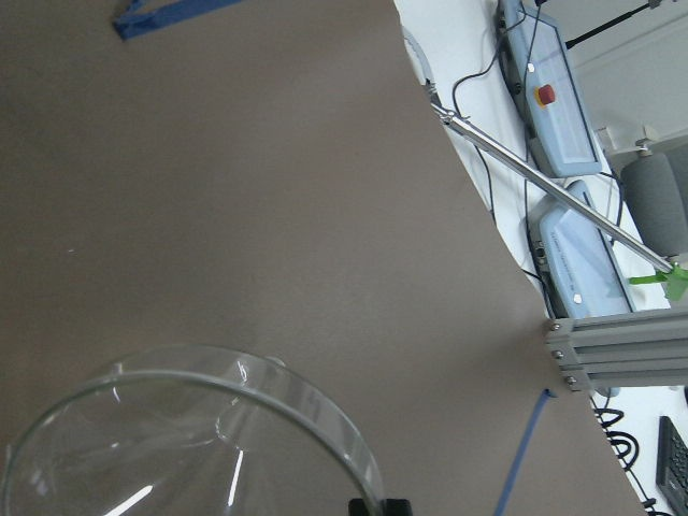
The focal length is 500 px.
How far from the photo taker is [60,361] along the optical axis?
19.9cm

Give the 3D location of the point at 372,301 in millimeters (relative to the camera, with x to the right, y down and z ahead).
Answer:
(19, 27, 328)

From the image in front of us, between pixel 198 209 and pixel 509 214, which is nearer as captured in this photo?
pixel 198 209

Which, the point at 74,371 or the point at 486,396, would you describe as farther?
the point at 486,396

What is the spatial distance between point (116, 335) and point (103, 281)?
2.4cm

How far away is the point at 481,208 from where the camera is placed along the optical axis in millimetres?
449

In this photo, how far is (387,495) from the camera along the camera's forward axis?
0.991 ft

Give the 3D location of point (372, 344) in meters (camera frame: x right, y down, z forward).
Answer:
(0.018, 0.054, 0.320)

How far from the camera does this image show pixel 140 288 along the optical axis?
8.91 inches

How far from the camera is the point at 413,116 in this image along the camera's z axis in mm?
406

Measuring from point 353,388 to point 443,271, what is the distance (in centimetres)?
13.3

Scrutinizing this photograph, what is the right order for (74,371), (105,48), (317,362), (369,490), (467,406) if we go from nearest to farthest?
1. (369,490)
2. (74,371)
3. (105,48)
4. (317,362)
5. (467,406)

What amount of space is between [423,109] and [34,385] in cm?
34.1

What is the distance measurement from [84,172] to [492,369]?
0.33 meters

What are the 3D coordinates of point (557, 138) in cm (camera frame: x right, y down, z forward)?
(36.9, -21.1, 86.4)

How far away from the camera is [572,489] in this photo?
0.45m

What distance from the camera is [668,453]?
84.3 cm

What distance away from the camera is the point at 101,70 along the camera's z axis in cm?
23.4

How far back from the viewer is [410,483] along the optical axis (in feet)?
1.04

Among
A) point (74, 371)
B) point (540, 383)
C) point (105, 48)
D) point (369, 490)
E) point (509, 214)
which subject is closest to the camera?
point (369, 490)

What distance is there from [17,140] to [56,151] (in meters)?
0.01

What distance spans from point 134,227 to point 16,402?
0.09m

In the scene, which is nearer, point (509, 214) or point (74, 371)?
point (74, 371)
